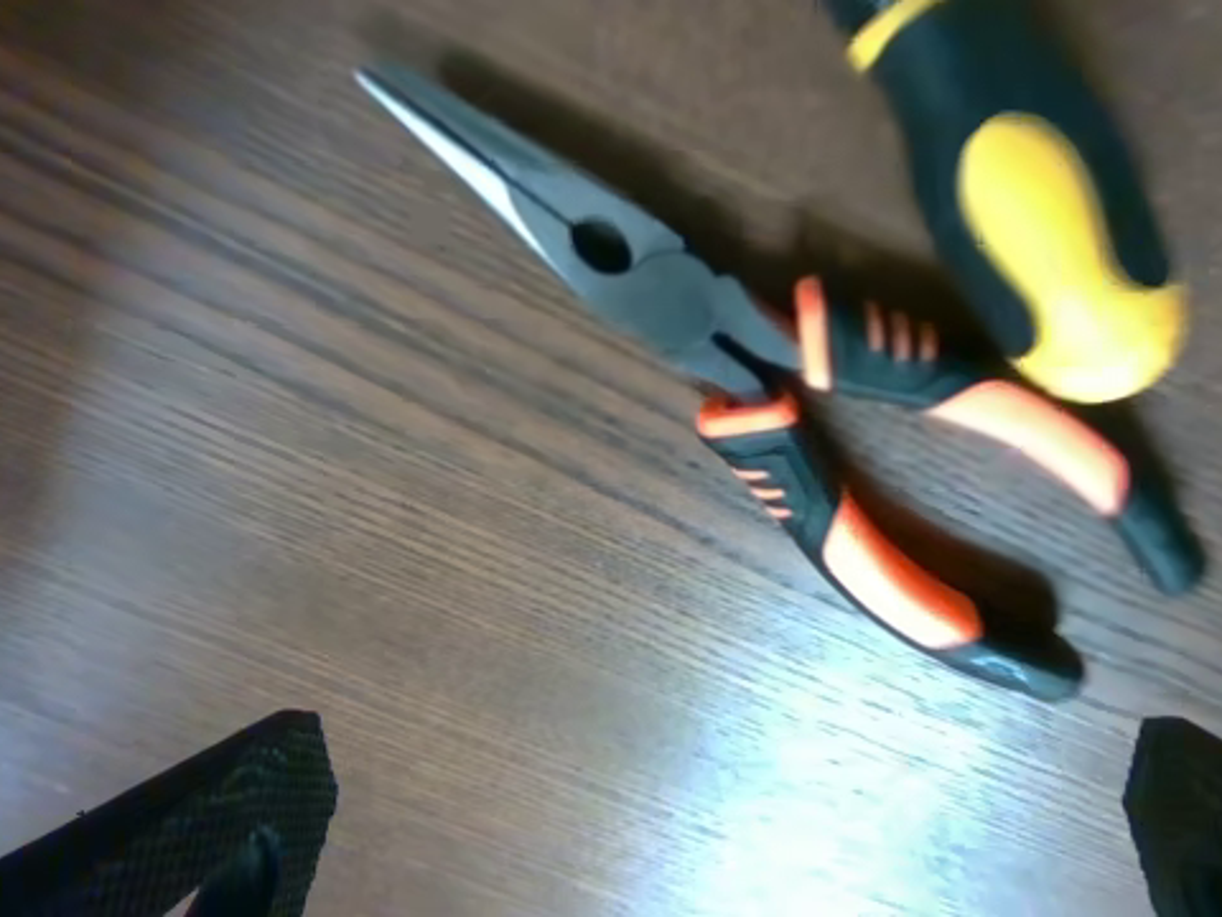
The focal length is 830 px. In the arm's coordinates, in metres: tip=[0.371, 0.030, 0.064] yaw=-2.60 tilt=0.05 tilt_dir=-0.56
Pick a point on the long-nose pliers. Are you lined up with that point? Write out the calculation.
Long-nose pliers: at (749, 419)
Spot straight below the gripper: (739, 491)
Gap right in the image ≈ 0.002 m
Gap up in the image ≈ 0.021 m
Image right, in the arm's axes = (cos(yaw), sin(yaw)) = (cos(-2.60), sin(-2.60)) = (-0.857, -0.516)
Image up, in the arm's axes = (-sin(yaw), cos(yaw)) = (0.516, -0.857)
Move = gap right * image right + gap up * image up = 0.002 * (-0.857, -0.516) + 0.021 * (0.516, -0.857) = (0.009, -0.019) m
New position = tip + move = (0.371, 0.030) + (0.009, -0.019) = (0.380, 0.011) m
Length of the move = sqrt(0.009^2 + (-0.019)^2) = 0.021 m
Lined up (within 0.02 m)? 0.021 >= 0.02, so no
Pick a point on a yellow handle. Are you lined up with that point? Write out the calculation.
Yellow handle: at (1039, 230)
Spot straight below the gripper: (739, 491)
Gap right in the image ≈ 0.041 m
Gap up in the image ≈ 0.055 m
Image right, in the arm's axes = (cos(yaw), sin(yaw)) = (cos(-2.60), sin(-2.60)) = (-0.857, -0.516)
Image up, in the arm's axes = (-sin(yaw), cos(yaw)) = (0.516, -0.857)
Move = gap right * image right + gap up * image up = 0.041 * (-0.857, -0.516) + 0.055 * (0.516, -0.857) = (-0.007, -0.068) m
New position = tip + move = (0.371, 0.030) + (-0.007, -0.068) = (0.364, -0.038) m
Length of the move = sqrt((-0.007)^2 + (-0.068)^2) = 0.068 m
Lined up (within 0.02 m)? 0.068 >= 0.02, so no
